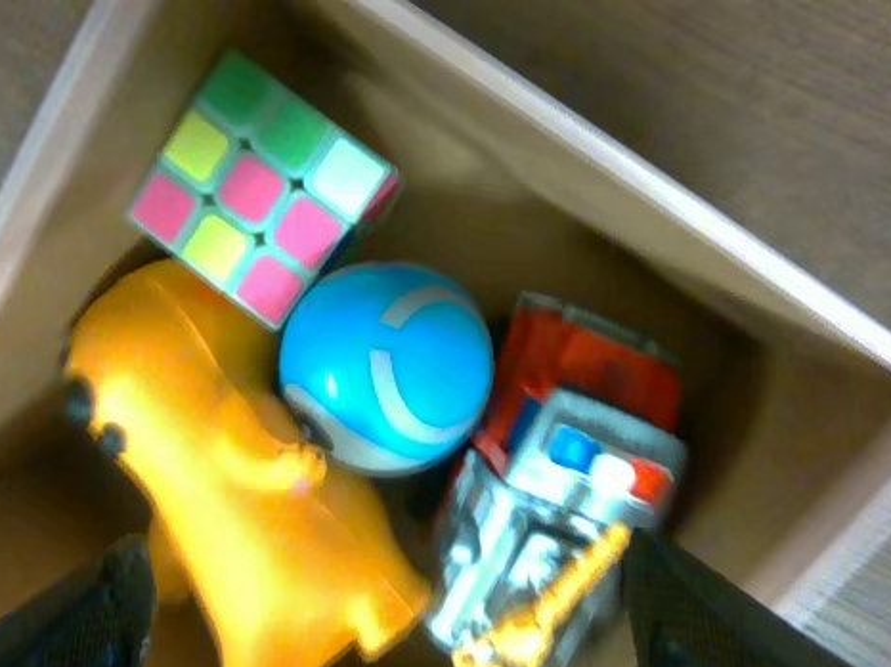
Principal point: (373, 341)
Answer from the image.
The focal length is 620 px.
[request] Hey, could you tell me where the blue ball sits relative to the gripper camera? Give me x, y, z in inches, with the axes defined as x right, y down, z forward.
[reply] (0.1, 0.0, 6.2)
